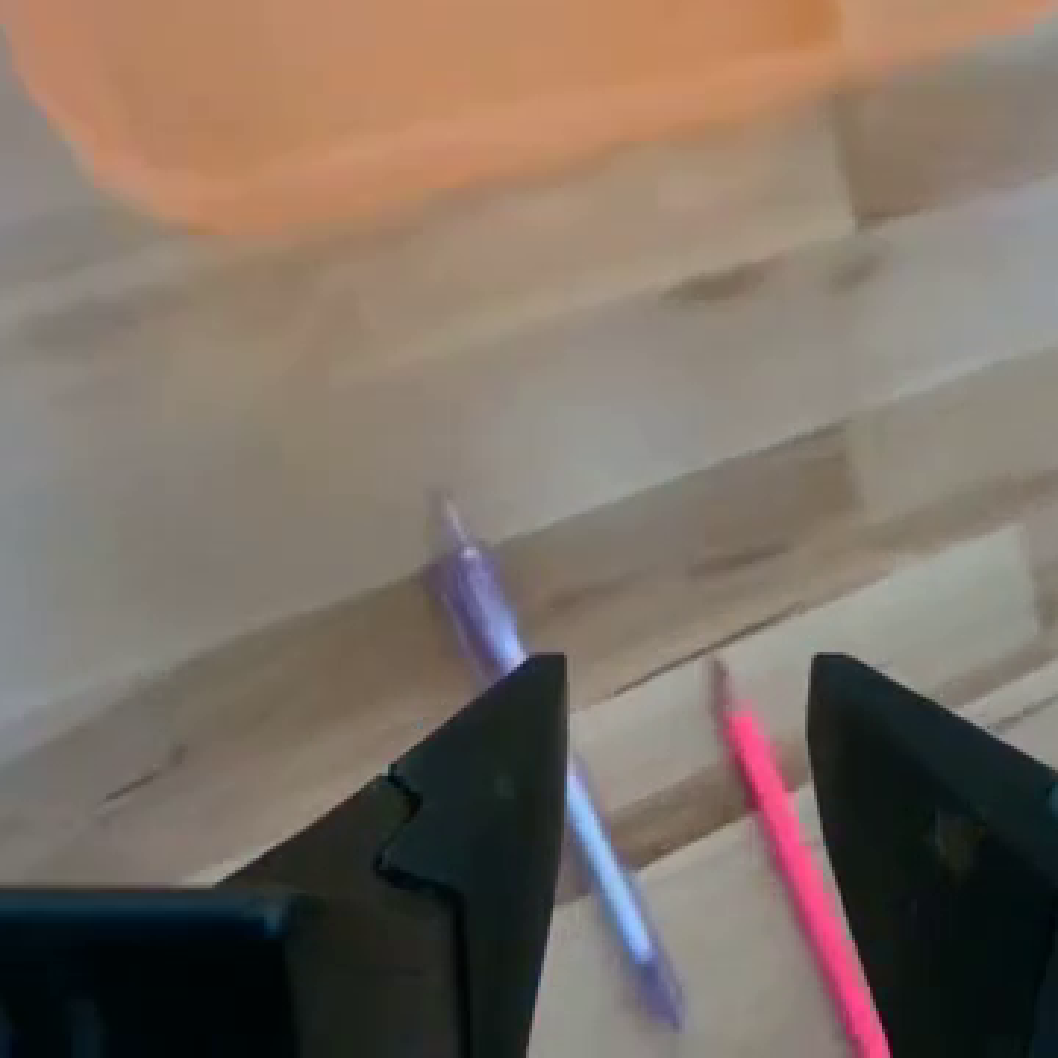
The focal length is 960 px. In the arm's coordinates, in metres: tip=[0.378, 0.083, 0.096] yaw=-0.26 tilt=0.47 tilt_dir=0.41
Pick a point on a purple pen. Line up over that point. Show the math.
Purple pen: pixel (480, 609)
Where the gripper would land: (479, 591)
Error right in the picture ~ 0.000 m
Error up in the picture ~ -0.004 m
Picture right, in the arm's axes = (cos(yaw), sin(yaw)) = (cos(-0.26), sin(-0.26)) = (0.966, -0.257)
Picture up, in the arm's axes = (-sin(yaw), cos(yaw)) = (0.257, 0.966)
Move = error right * picture right + error up * picture up = 0.000 * (0.966, -0.257) + (-0.004) * (0.257, 0.966) = (-0.001, -0.004) m
Goal = tip + move = (0.378, 0.083) + (-0.001, -0.004) = (0.377, 0.079) m
Length of the move = sqrt((-0.001)**2 + (-0.004)**2) = 0.004 m
Lined up before the move (within 0.02 m)? 0.004 < 0.02, so yes
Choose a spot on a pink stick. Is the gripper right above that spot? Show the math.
Pink stick: pixel (789, 853)
Where the gripper would land: (479, 591)
Error right in the picture ~ 0.080 m
Error up in the picture ~ -0.072 m
Picture right, in the arm's axes = (cos(yaw), sin(yaw)) = (cos(-0.26), sin(-0.26)) = (0.966, -0.257)
Picture up, in the arm's axes = (-sin(yaw), cos(yaw)) = (0.257, 0.966)
Move = error right * picture right + error up * picture up = 0.080 * (0.966, -0.257) + (-0.072) * (0.257, 0.966) = (0.059, -0.090) m
Goal = tip + move = (0.378, 0.083) + (0.059, -0.090) = (0.437, -0.007) m
Length of the move = sqrt(0.059**2 + (-0.090)**2) = 0.108 m
Lined up (within 0.02 m)? 0.108 >= 0.02, so no
